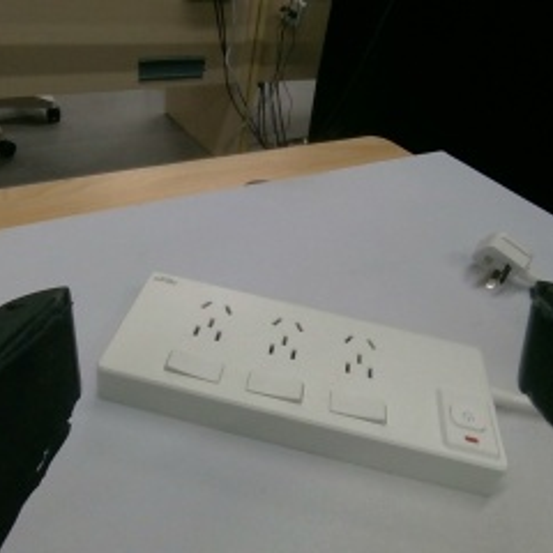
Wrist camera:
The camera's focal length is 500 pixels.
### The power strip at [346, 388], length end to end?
approximately 21.0 centimetres

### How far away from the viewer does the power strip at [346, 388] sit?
approximately 27.0 centimetres

